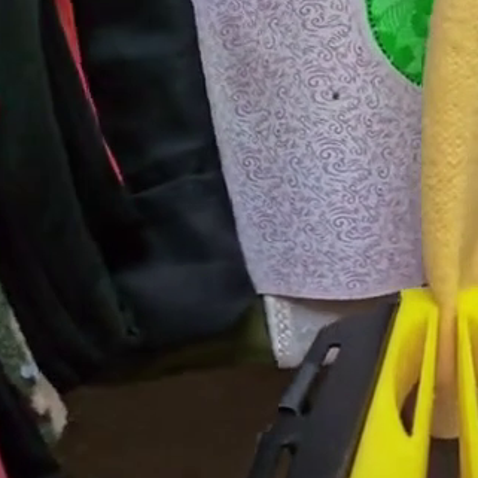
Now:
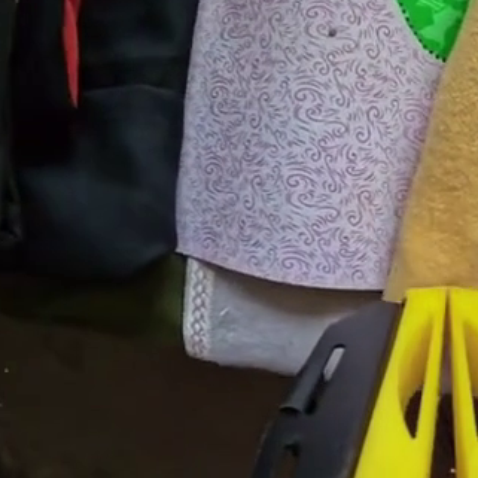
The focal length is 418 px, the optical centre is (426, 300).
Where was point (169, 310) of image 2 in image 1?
[256, 338]
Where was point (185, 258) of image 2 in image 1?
[262, 296]
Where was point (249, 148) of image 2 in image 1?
[294, 203]
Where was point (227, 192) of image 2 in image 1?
[284, 241]
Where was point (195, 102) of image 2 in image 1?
[232, 172]
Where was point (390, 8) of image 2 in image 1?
[377, 58]
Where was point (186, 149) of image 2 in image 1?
[237, 213]
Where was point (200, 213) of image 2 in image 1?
[265, 260]
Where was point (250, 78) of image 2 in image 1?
[277, 146]
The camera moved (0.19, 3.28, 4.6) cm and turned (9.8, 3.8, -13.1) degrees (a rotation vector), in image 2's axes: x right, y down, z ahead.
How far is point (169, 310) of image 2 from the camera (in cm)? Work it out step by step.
In image 1: (256, 338)
Lens distortion: too large to triangulate
Estimated depth: about 18.6 cm
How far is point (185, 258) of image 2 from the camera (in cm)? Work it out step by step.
In image 1: (262, 296)
Lens distortion: too large to triangulate
Estimated depth: about 18.0 cm
